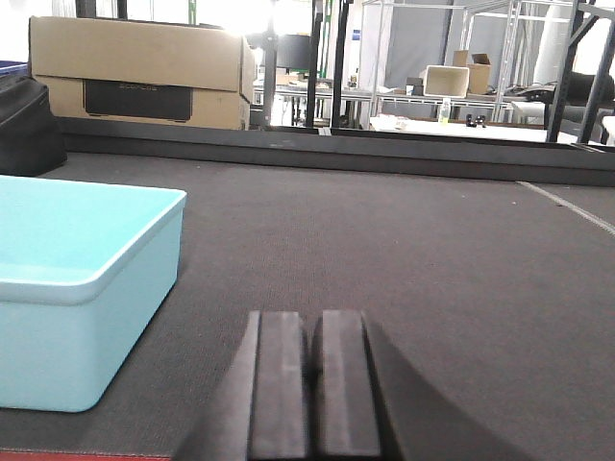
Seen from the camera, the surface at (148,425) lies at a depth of 328 mm.
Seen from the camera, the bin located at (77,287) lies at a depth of 298 mm.
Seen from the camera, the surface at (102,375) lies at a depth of 345 mm.
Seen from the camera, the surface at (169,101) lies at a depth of 1066 mm.
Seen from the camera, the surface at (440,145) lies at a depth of 1144 mm.
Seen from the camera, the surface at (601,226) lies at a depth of 831 mm.
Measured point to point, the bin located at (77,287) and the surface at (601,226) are 837 mm apart.
